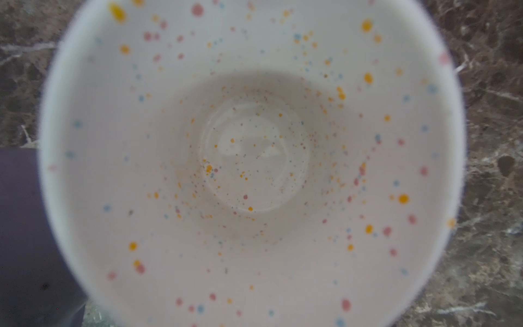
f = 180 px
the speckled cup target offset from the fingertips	Left: 3 mm, up: 48 mm and forward: 56 mm.
